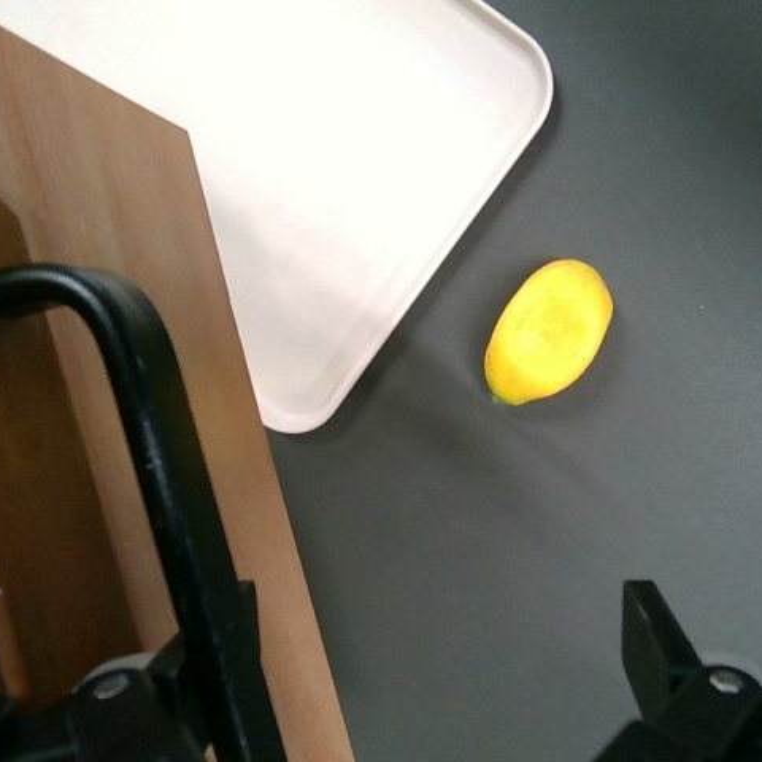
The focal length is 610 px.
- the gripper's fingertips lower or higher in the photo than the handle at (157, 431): lower
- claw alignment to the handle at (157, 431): left 4.6 cm, up 5.0 cm
